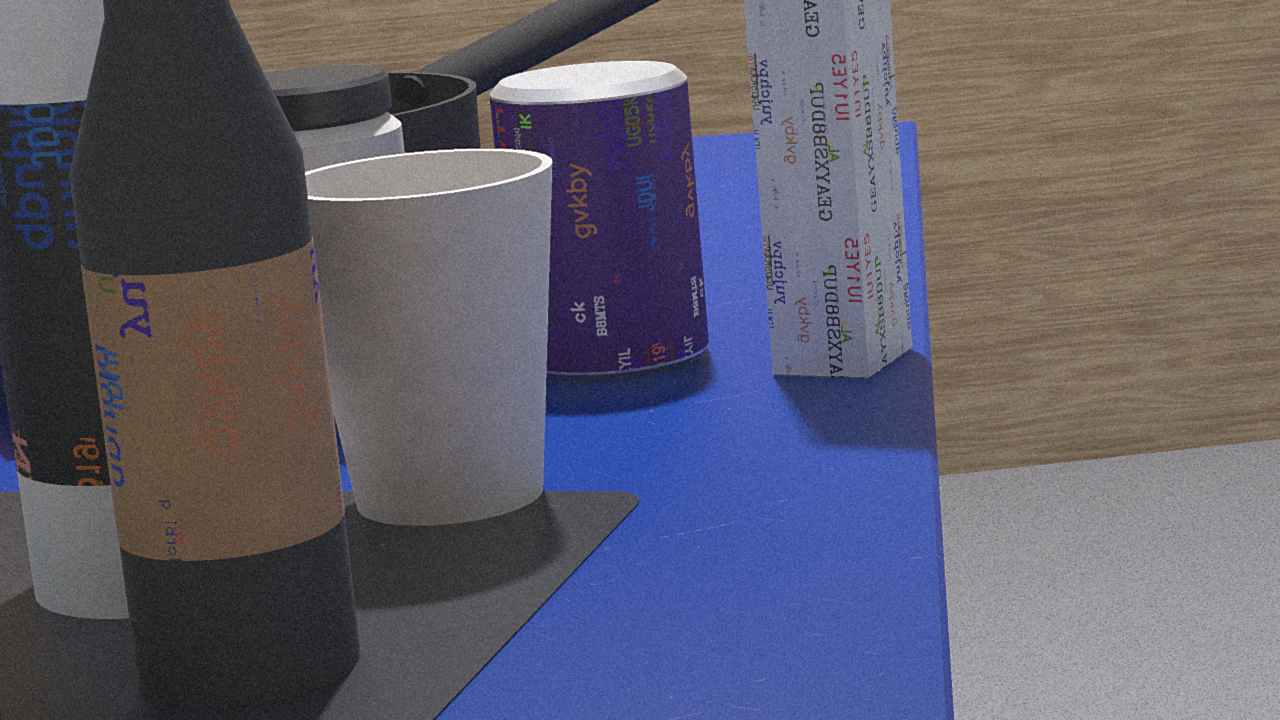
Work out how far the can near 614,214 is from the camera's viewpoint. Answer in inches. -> About 40 inches from the camera.
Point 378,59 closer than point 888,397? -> no
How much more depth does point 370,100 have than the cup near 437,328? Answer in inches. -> Around 5 inches deeper.
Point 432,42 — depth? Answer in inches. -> 136 inches from the camera.
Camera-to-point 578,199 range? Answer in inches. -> 40 inches, roughly.
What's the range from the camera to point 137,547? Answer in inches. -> I'd estimate 28 inches.
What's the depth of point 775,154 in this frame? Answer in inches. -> Roughly 39 inches.
